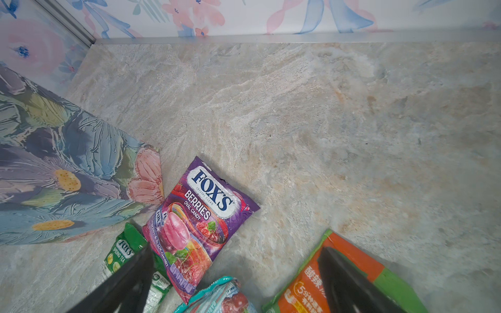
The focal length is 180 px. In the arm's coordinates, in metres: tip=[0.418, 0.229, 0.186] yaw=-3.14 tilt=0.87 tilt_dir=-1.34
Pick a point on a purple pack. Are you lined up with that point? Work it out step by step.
Purple pack: pixel (204, 210)
Spot straight below the gripper: (268, 240)
Error right in the image ≈ -0.084 m
Error up in the image ≈ 0.038 m
Image right, in the arm's axes = (cos(yaw), sin(yaw)) = (cos(-3.14), sin(-3.14)) = (-1.000, -0.002)
Image up, in the arm's axes = (-sin(yaw), cos(yaw)) = (0.002, -1.000)
Move = error right × image right + error up × image up = -0.084 × (-1.000, -0.002) + 0.038 × (0.002, -1.000) = (0.084, -0.038) m
New position = tip + move = (0.418, 0.229) + (0.084, -0.038) = (0.502, 0.191) m
Length of the move = √(0.084² + (-0.038)²) = 0.092 m
Lined up (within 0.02 m)? 0.092 ≥ 0.02, so no
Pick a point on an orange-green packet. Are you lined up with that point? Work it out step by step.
Orange-green packet: pixel (301, 298)
Spot straight below the gripper: (268, 240)
Error right in the image ≈ 0.038 m
Error up in the image ≈ -0.057 m
Image right, in the arm's axes = (cos(yaw), sin(yaw)) = (cos(-3.14), sin(-3.14)) = (-1.000, -0.002)
Image up, in the arm's axes = (-sin(yaw), cos(yaw)) = (0.002, -1.000)
Move = error right × image right + error up × image up = 0.038 × (-1.000, -0.002) + (-0.057) × (0.002, -1.000) = (-0.038, 0.057) m
New position = tip + move = (0.418, 0.229) + (-0.038, 0.057) = (0.380, 0.286) m
Length of the move = √((-0.038)² + 0.057²) = 0.069 m
Lined up (within 0.02 m)? 0.069 ≥ 0.02, so no
